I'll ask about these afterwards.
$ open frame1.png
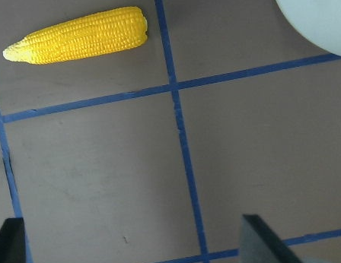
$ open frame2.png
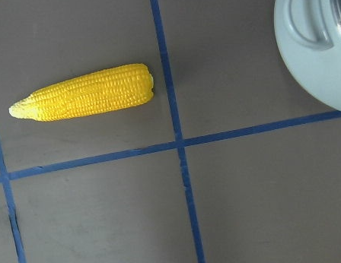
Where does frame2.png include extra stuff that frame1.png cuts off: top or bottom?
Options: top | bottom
top
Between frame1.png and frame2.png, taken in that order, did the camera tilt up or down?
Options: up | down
up
